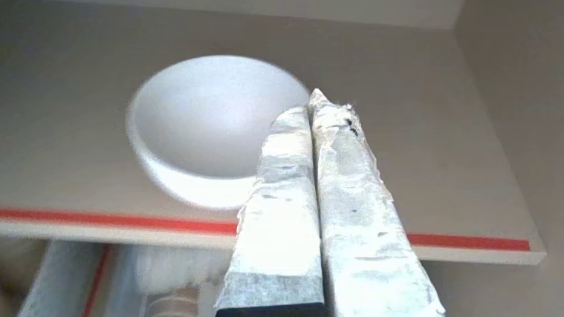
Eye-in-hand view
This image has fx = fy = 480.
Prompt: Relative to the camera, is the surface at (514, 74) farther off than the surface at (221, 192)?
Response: yes

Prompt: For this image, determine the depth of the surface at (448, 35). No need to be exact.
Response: 50 cm

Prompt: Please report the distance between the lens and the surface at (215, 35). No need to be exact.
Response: 47 cm

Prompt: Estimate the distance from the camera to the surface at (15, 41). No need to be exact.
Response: 43 cm

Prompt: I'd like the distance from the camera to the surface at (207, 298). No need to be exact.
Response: 54 cm

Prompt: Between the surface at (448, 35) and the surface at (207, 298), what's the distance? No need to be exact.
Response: 39 cm

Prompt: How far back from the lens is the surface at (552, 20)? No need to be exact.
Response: 33 cm

